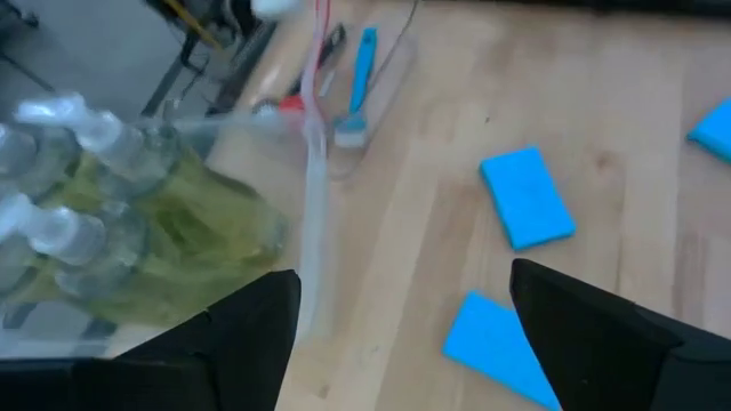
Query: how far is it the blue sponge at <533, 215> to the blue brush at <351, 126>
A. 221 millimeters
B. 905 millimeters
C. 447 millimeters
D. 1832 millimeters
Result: A
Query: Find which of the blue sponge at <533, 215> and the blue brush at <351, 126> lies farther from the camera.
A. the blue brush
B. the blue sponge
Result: A
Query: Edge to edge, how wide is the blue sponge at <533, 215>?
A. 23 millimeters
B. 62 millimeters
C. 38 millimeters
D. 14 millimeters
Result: B
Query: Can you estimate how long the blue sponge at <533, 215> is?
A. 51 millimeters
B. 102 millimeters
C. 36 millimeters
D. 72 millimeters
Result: B
